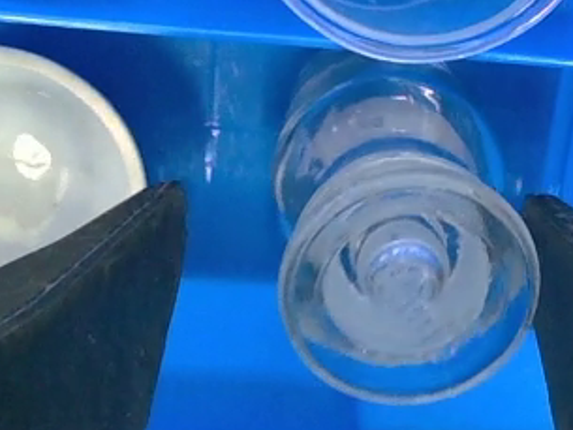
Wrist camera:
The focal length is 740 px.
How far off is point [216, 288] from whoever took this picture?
About 203 mm.
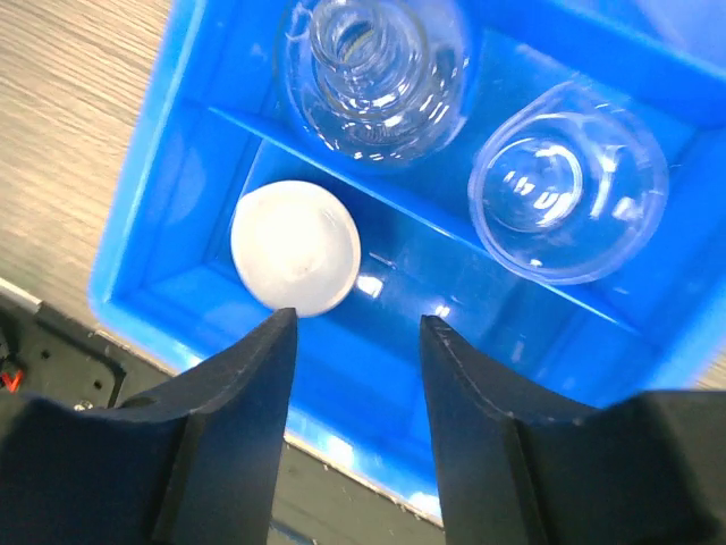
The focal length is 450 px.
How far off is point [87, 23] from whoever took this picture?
About 234 mm.
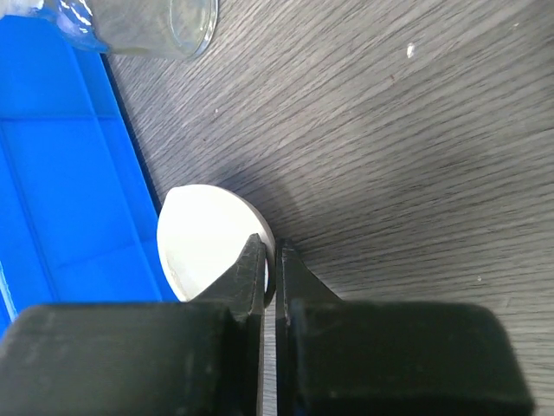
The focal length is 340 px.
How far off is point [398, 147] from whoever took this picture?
About 111 mm.
